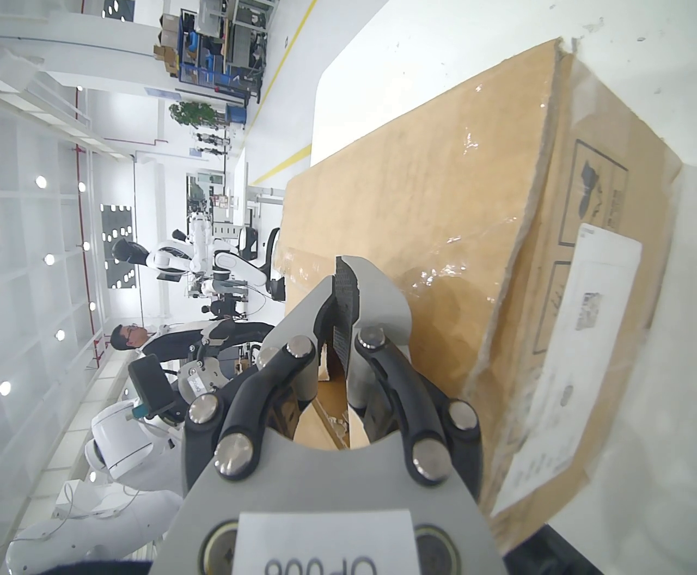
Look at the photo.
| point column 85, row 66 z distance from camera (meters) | 3.45 |
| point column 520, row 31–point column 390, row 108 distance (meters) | 0.21 |
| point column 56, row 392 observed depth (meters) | 4.49 |
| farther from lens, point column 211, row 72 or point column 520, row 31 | point column 211, row 72 |
